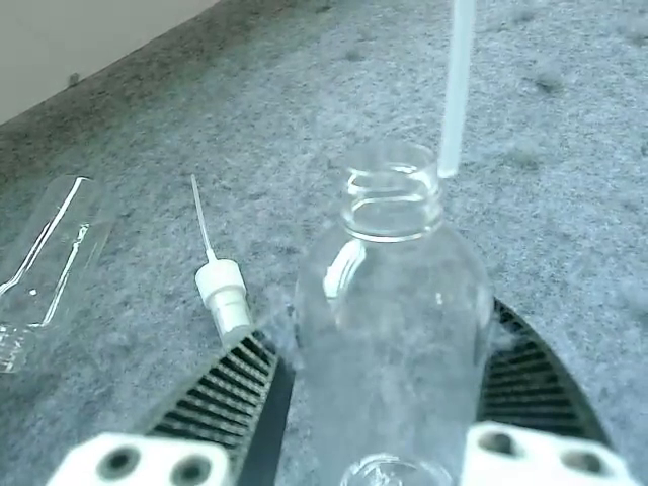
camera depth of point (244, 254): 261 millimetres.
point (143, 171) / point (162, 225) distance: 63 millimetres.
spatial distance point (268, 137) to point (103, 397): 200 millimetres.
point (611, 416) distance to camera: 178 millimetres.
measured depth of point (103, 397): 215 millimetres.
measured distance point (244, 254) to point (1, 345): 136 millimetres.
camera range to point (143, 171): 327 millimetres.
